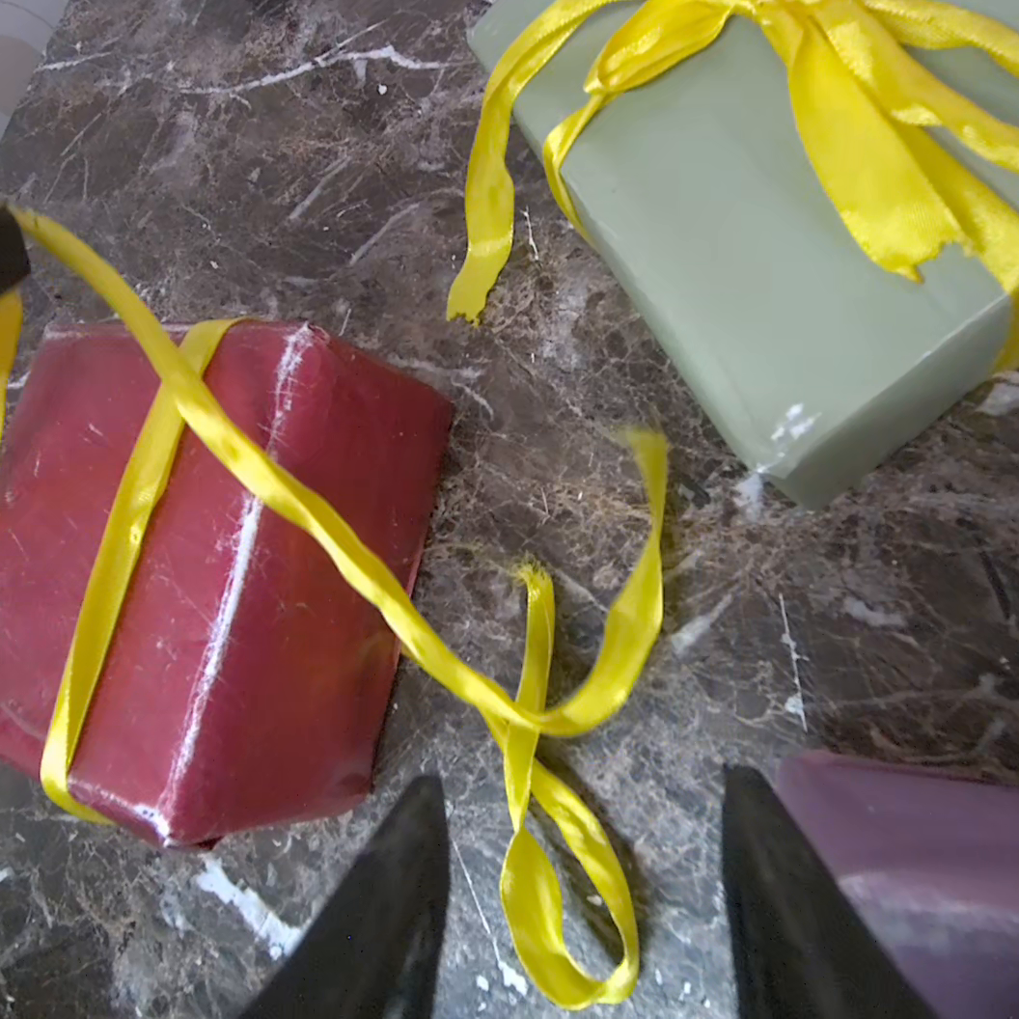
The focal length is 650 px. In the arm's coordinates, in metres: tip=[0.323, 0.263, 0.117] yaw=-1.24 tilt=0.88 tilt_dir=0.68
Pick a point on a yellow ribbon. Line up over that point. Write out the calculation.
Yellow ribbon: at (182, 405)
Spot straight below the gripper: (723, 747)
Gap right in the picture ≈ -0.123 m
Gap up in the picture ≈ 0.080 m
Picture right, in the arm's axes = (cos(yaw), sin(yaw)) = (cos(-1.24), sin(-1.24)) = (0.325, -0.946)
Picture up, in the arm's axes = (-sin(yaw), cos(yaw)) = (0.946, 0.325)
Move = gap right · picture right + gap up · picture up = -0.123 · (0.325, -0.946) + 0.080 · (0.946, 0.325) = (0.036, 0.142) m
Goal = tip + move = (0.323, 0.263) + (0.036, 0.142) = (0.359, 0.405) m
Length of the move = √(0.036² + 0.142²) = 0.146 m
Lined up to begin with (within 0.02 m)? 0.146 ≥ 0.02, so no
